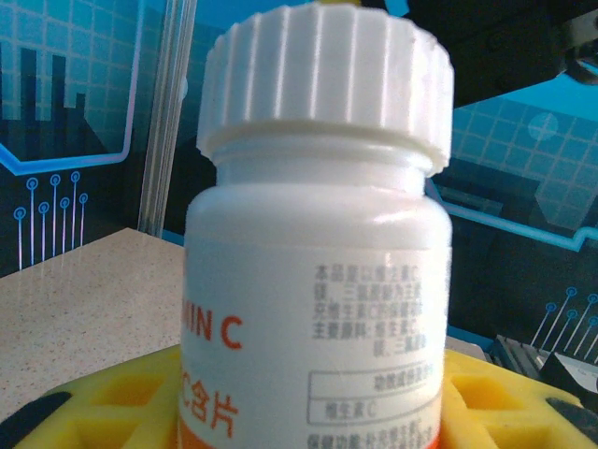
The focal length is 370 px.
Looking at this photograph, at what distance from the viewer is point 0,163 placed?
443 millimetres

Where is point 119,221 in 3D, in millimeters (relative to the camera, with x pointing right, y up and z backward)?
(-347, 5, -699)

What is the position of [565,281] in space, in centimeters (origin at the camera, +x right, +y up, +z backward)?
(46.9, -10.0, -63.3)

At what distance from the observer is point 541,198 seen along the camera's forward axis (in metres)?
0.611

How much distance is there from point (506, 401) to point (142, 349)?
17.52 inches

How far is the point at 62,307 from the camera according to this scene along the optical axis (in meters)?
0.463

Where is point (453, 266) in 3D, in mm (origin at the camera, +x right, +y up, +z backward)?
(285, -78, -669)

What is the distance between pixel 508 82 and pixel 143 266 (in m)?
0.596

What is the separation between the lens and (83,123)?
545 millimetres

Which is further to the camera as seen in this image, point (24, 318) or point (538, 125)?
point (538, 125)

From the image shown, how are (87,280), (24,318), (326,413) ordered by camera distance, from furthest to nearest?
(87,280) > (24,318) > (326,413)

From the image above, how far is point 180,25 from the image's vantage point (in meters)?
0.644

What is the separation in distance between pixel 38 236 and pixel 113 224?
0.163 meters

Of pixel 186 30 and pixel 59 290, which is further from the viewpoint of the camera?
pixel 186 30

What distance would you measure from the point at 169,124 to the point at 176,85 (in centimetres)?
7.4

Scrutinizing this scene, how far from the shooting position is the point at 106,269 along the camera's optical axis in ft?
1.870

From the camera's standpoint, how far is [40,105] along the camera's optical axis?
0.469 m

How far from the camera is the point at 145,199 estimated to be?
743 millimetres

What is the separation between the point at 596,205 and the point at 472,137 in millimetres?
233

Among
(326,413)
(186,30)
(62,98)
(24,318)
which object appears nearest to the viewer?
(326,413)

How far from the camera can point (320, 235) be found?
47mm

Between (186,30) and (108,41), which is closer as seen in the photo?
(108,41)
